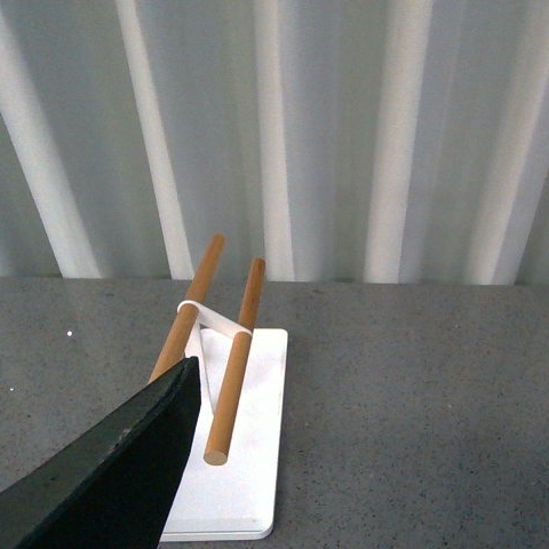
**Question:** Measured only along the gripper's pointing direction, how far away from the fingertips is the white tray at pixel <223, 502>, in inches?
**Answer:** 6.0

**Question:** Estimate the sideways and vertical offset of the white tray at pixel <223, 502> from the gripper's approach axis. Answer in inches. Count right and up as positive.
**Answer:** [-4.1, -10.7]

